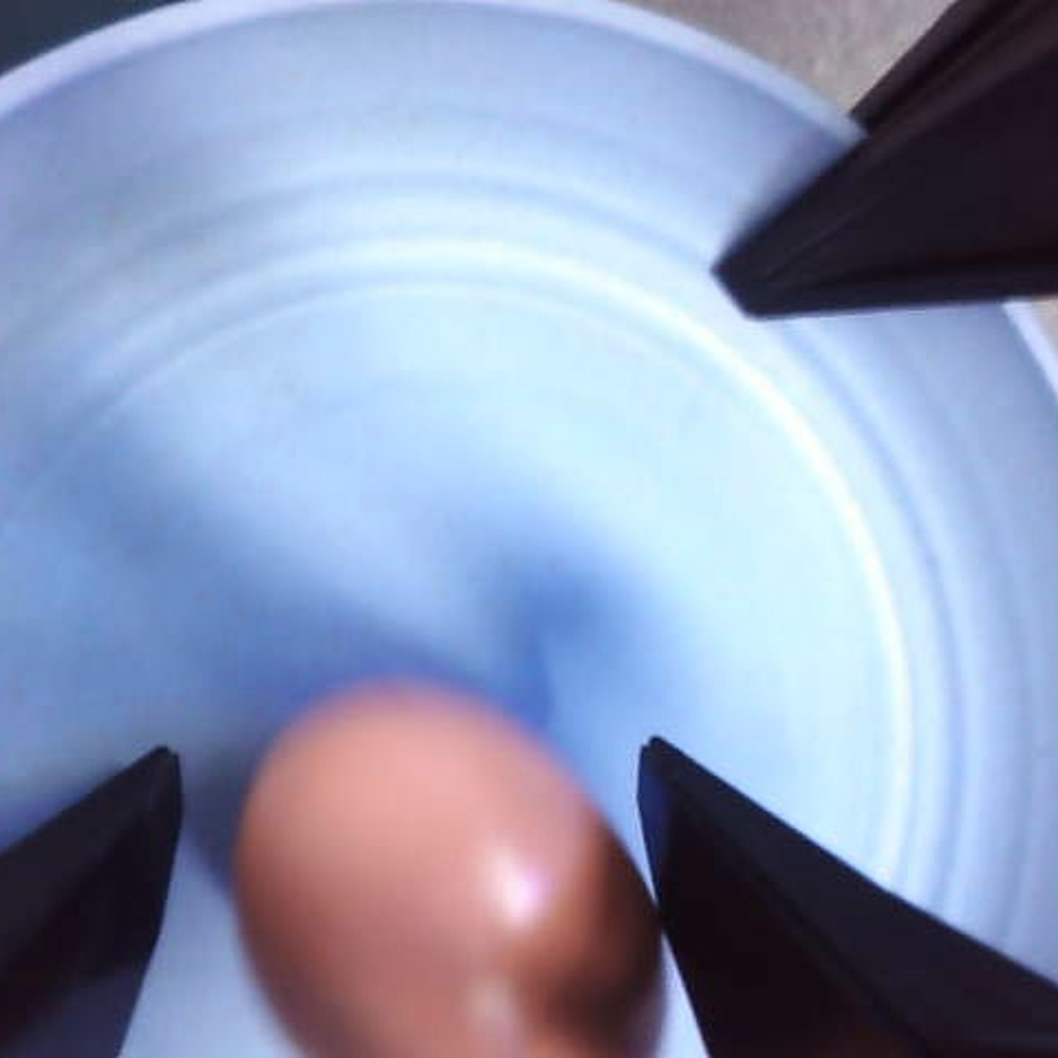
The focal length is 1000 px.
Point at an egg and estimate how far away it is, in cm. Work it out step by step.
Pixel: (444, 902)
Edge pixels: (234, 870), (635, 870)
Apparent size = 635 - 234 = 401 px
Physical size ≈ 4.5 cm
Depth = focal length * physical size / apparent size = 1000 * 4.5 / 401 = 11.2 cm
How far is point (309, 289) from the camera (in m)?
0.144
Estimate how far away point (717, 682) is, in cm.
15.3
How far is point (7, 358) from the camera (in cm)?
13.0
